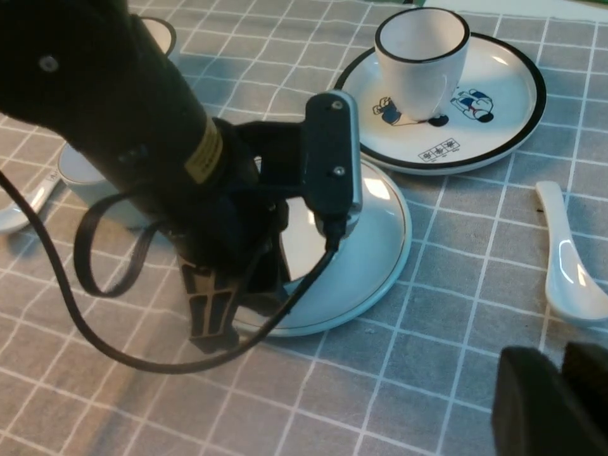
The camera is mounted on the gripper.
> From where this photo was taken, how far away is the surface at (322, 342)?
about 41.5 centimetres
> What's the spatial distance between the surface at (21, 436) and the surface at (379, 324)?
about 26.3 centimetres
> how far behind the surface at (150, 168), depth-wise, is the surface at (379, 256)?
about 16.8 centimetres
> Report the depth value at the surface at (161, 140).
about 26.3 centimetres
> need distance the surface at (161, 140) to the surface at (379, 256)
about 22.1 centimetres
> Guess how far the surface at (600, 266) is from the lens.
about 41.2 centimetres
